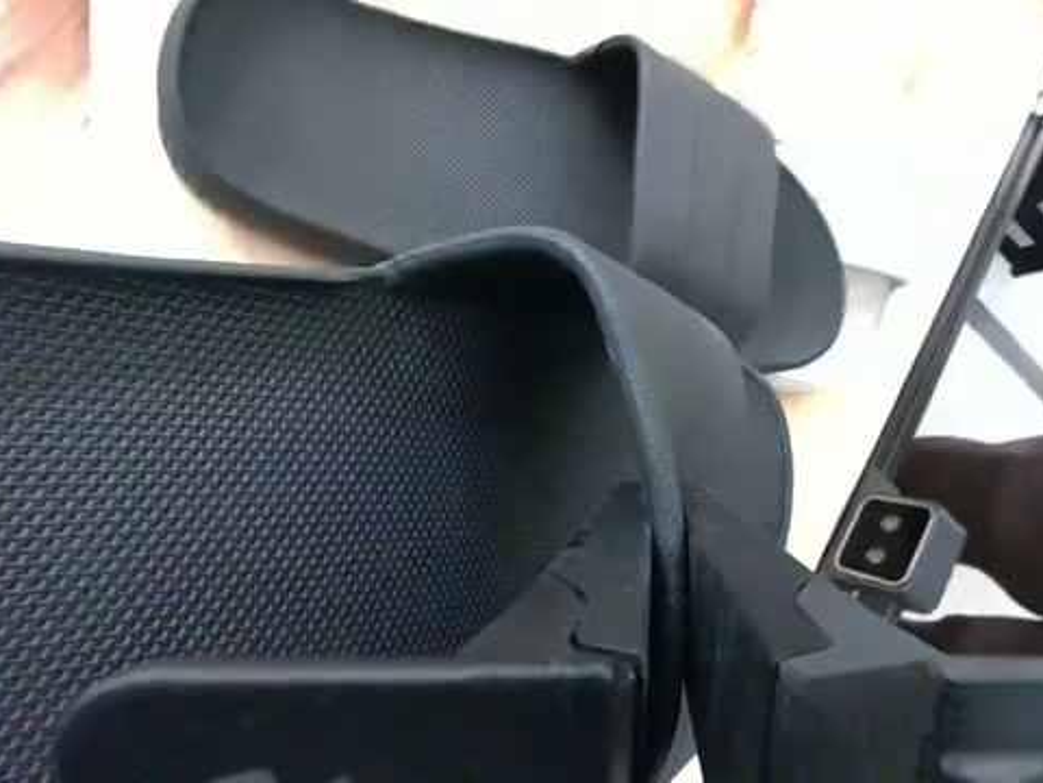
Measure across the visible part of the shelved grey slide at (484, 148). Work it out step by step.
Real span ≈ 22.9 cm
Opposite edges: (160, 64), (833, 240)
Span in pixels = √((833 - 160)² + (240 - 64)²) = 696 px
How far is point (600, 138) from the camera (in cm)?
23.5
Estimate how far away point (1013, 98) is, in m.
0.45
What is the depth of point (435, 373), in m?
0.15
